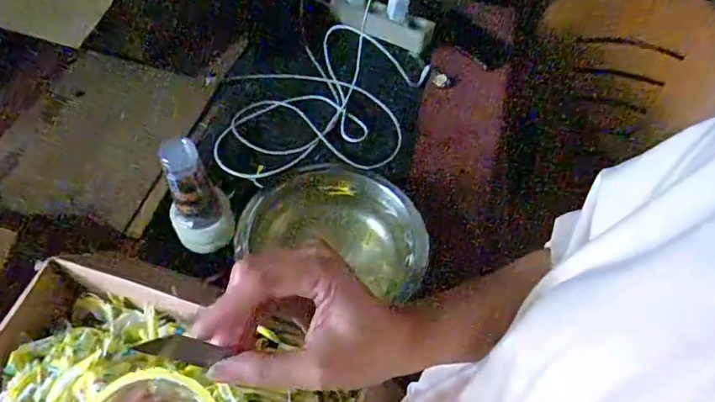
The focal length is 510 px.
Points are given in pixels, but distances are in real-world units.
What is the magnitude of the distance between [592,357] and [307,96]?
2.258 feet

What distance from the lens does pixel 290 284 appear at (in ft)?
0.839

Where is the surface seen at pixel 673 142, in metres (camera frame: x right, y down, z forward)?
(0.185, -0.034, 0.302)

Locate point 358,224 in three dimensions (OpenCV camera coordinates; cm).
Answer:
(0.2, 3.1, 68.8)

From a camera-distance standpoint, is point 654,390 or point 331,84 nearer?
point 654,390

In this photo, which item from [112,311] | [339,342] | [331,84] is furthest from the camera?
[331,84]

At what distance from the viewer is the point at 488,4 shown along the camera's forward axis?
3.019 feet

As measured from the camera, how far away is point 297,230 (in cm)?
66.7

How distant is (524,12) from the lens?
2.990 feet

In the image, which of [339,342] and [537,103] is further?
[537,103]

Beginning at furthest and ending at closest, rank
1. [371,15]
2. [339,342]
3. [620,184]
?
[371,15]
[620,184]
[339,342]

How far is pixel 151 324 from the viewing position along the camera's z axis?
49.8 cm

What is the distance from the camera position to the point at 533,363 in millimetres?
264

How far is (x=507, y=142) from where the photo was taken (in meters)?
0.695

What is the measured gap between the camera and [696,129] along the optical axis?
11.52 inches

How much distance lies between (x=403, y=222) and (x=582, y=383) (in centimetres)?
43.6

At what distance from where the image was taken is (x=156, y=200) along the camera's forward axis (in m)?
0.709

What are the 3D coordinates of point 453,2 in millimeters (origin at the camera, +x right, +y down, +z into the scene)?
(173, -356, 920)

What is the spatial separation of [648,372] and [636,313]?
0.029 metres

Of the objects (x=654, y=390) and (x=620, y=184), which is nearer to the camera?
(x=654, y=390)

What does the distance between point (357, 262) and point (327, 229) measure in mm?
59

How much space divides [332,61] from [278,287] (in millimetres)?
705

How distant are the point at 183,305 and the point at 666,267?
16.51 inches
